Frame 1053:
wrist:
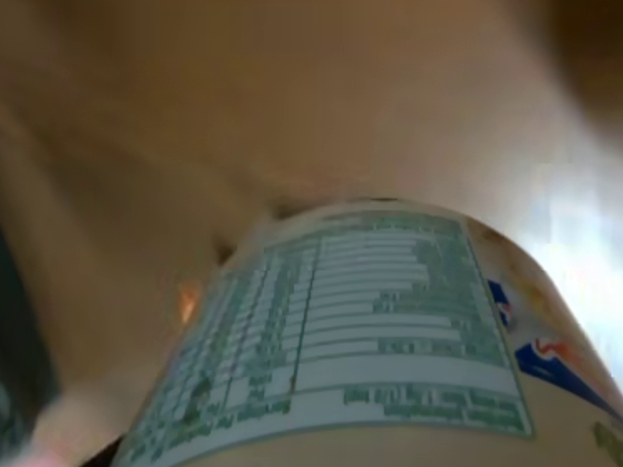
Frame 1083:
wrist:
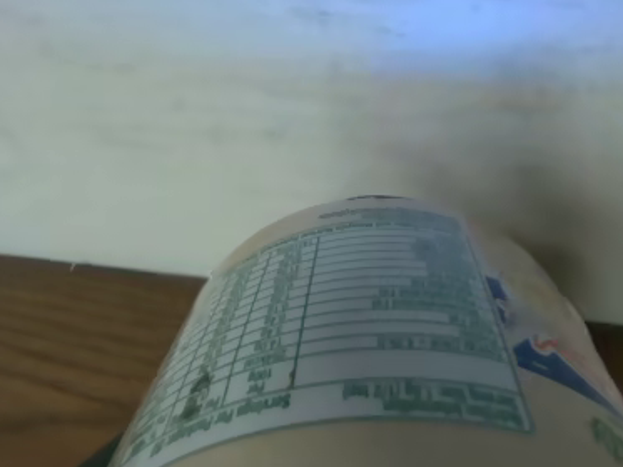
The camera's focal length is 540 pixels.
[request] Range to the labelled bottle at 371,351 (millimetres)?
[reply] 64 mm
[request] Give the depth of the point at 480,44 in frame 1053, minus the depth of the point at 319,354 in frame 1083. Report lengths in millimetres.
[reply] 78 mm
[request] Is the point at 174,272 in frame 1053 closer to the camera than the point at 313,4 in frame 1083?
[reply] nope
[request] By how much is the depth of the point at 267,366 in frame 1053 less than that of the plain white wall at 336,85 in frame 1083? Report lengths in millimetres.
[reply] 81 mm
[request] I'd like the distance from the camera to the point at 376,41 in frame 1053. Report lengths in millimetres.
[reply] 163 mm
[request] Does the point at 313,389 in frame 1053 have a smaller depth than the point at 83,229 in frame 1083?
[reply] yep
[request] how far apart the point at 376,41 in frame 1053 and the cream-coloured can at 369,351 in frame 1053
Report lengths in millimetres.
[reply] 123 mm
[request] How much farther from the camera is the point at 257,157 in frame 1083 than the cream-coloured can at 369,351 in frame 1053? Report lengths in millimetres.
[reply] 113 mm
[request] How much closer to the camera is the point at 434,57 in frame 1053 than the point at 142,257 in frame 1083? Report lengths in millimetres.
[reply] 94 mm
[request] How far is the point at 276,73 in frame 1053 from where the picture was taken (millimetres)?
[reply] 194 mm
